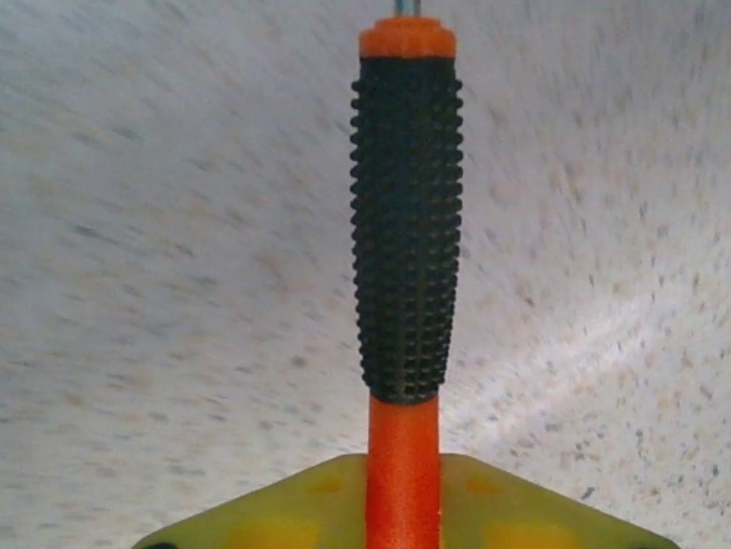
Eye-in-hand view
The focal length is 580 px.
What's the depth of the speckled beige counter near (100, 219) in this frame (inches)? 6.8 inches
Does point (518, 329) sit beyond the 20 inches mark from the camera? no
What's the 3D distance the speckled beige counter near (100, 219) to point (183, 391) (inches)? 2.3 inches
